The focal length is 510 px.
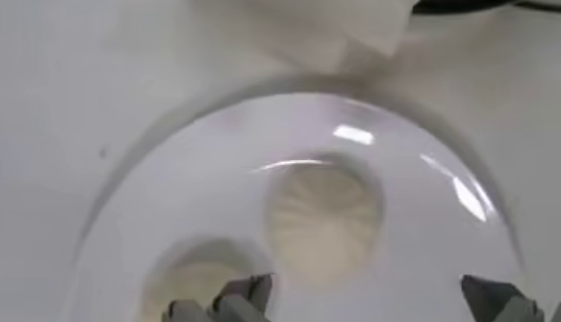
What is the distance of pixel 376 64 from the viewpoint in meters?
0.390

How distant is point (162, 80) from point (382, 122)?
0.530 ft

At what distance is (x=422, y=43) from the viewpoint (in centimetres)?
39.5

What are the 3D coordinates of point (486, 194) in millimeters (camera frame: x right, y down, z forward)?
(156, 25, 367)

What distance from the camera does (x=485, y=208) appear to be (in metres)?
0.367

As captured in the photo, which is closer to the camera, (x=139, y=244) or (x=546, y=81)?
(x=139, y=244)

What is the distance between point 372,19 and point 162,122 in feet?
0.703

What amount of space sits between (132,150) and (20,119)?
7.5 cm

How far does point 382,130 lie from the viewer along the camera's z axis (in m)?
0.368

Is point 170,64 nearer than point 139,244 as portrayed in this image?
No

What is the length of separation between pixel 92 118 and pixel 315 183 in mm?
161

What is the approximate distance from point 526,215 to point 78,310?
327 mm

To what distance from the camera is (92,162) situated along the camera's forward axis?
1.198 ft

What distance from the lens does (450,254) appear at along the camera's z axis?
0.368 meters

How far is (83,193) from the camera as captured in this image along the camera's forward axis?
36.2 centimetres

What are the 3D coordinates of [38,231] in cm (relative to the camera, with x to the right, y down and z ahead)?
(-15.8, 4.7, 35.6)

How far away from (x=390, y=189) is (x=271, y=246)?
96mm

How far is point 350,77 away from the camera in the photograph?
38.7cm

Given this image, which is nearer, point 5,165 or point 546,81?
point 5,165

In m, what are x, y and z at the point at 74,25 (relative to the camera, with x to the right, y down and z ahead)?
(-0.143, -0.096, 0.379)

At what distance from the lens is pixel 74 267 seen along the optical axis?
13.97 inches
